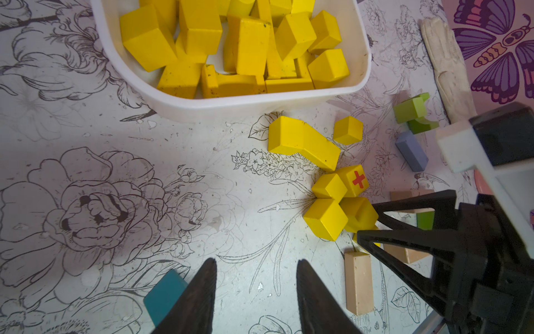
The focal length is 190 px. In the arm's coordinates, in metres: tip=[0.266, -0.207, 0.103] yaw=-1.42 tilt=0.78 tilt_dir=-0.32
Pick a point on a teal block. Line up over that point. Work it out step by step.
Teal block: at (165, 292)
Spot straight below the gripper: (218, 240)
Error right in the image ~ -0.042 m
Error up in the image ~ -0.033 m
Image right, in the arm's axes = (cos(yaw), sin(yaw)) = (cos(-1.42), sin(-1.42)) = (0.150, -0.989)
Image up, in the arm's axes = (-sin(yaw), cos(yaw)) = (0.989, 0.150)
Move = error right * image right + error up * image up = -0.042 * (0.150, -0.989) + (-0.033) * (0.989, 0.150) = (-0.039, 0.037) m
Goal = tip + move = (0.266, -0.207) + (-0.039, 0.037) = (0.227, -0.170) m
Length of the move = sqrt((-0.039)**2 + 0.037**2) = 0.054 m
Already lined up (within 0.02 m)? 0.054 >= 0.02, so no
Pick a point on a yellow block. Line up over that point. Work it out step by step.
Yellow block: at (147, 37)
Spot straight below the gripper: (218, 240)
Error right in the image ~ -0.069 m
Error up in the image ~ 0.146 m
Image right, in the arm's axes = (cos(yaw), sin(yaw)) = (cos(-1.42), sin(-1.42)) = (0.150, -0.989)
Image up, in the arm's axes = (-sin(yaw), cos(yaw)) = (0.989, 0.150)
Move = error right * image right + error up * image up = -0.069 * (0.150, -0.989) + 0.146 * (0.989, 0.150) = (0.134, 0.090) m
Goal = tip + move = (0.266, -0.207) + (0.134, 0.090) = (0.400, -0.117) m
Length of the move = sqrt(0.134**2 + 0.090**2) = 0.161 m
Already lined up (within 0.02 m)? 0.161 >= 0.02, so no
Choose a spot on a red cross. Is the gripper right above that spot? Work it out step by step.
Red cross: at (360, 177)
Spot straight below the gripper: (218, 240)
Error right in the image ~ 0.162 m
Error up in the image ~ 0.060 m
Image right, in the arm's axes = (cos(yaw), sin(yaw)) = (cos(-1.42), sin(-1.42)) = (0.150, -0.989)
Image up, in the arm's axes = (-sin(yaw), cos(yaw)) = (0.989, 0.150)
Move = error right * image right + error up * image up = 0.162 * (0.150, -0.989) + 0.060 * (0.989, 0.150) = (0.084, -0.151) m
Goal = tip + move = (0.266, -0.207) + (0.084, -0.151) = (0.350, -0.358) m
Length of the move = sqrt(0.084**2 + (-0.151)**2) = 0.173 m
Lined up (within 0.02 m)? 0.173 >= 0.02, so no
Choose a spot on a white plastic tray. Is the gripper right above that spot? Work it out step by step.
White plastic tray: at (177, 108)
Spot straight below the gripper: (218, 240)
Error right in the image ~ -0.044 m
Error up in the image ~ 0.088 m
Image right, in the arm's axes = (cos(yaw), sin(yaw)) = (cos(-1.42), sin(-1.42)) = (0.150, -0.989)
Image up, in the arm's axes = (-sin(yaw), cos(yaw)) = (0.989, 0.150)
Move = error right * image right + error up * image up = -0.044 * (0.150, -0.989) + 0.088 * (0.989, 0.150) = (0.080, 0.057) m
Goal = tip + move = (0.266, -0.207) + (0.080, 0.057) = (0.346, -0.150) m
Length of the move = sqrt(0.080**2 + 0.057**2) = 0.098 m
Lined up (within 0.02 m)? 0.098 >= 0.02, so no
